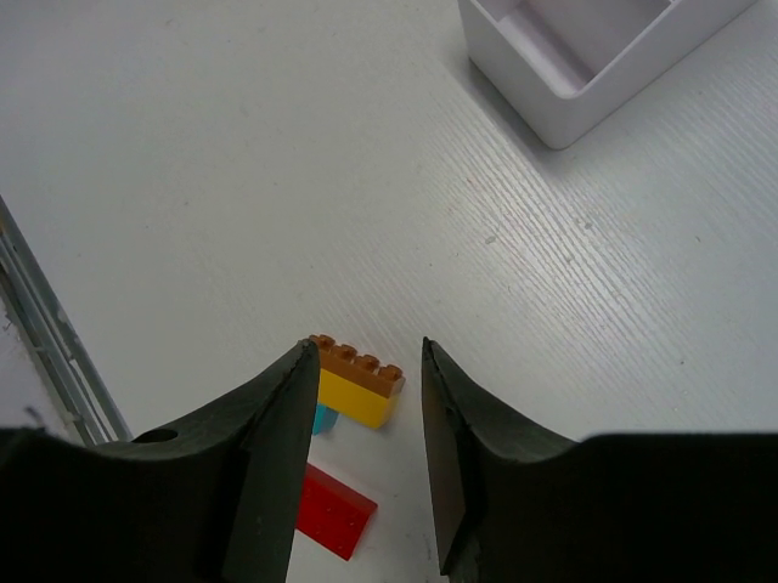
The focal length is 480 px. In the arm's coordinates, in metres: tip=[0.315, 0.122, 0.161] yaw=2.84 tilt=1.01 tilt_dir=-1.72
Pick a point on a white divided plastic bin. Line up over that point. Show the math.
White divided plastic bin: pixel (565, 60)
Going straight down, the gripper lands at: (435, 350)
Offset right in the image ≈ 0.080 m
Offset up in the image ≈ 0.174 m
Image right, in the arm's axes = (cos(yaw), sin(yaw)) = (cos(2.84), sin(2.84)) = (-0.955, 0.297)
Image up, in the arm's axes = (-sin(yaw), cos(yaw)) = (-0.297, -0.955)
Move = offset right * image right + offset up * image up = 0.080 * (-0.955, 0.297) + 0.174 * (-0.297, -0.955) = (-0.128, -0.142) m
Target = tip + move = (0.315, 0.122) + (-0.128, -0.142) = (0.187, -0.020) m
Distance to move = sqrt((-0.128)^2 + (-0.142)^2) = 0.191 m
Already lined up (within 0.02 m)? 0.191 >= 0.02, so no
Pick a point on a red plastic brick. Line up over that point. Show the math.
Red plastic brick: pixel (333, 516)
Going straight down, the gripper lands at: (435, 350)
Offset right in the image ≈ -0.059 m
Offset up in the image ≈ -0.100 m
Image right, in the arm's axes = (cos(yaw), sin(yaw)) = (cos(2.84), sin(2.84)) = (-0.955, 0.297)
Image up, in the arm's axes = (-sin(yaw), cos(yaw)) = (-0.297, -0.955)
Move = offset right * image right + offset up * image up = -0.059 * (-0.955, 0.297) + (-0.100) * (-0.297, -0.955) = (0.086, 0.078) m
Target = tip + move = (0.315, 0.122) + (0.086, 0.078) = (0.401, 0.200) m
Distance to move = sqrt(0.086^2 + 0.078^2) = 0.116 m
Already lined up (within 0.02 m)? 0.116 >= 0.02, so no
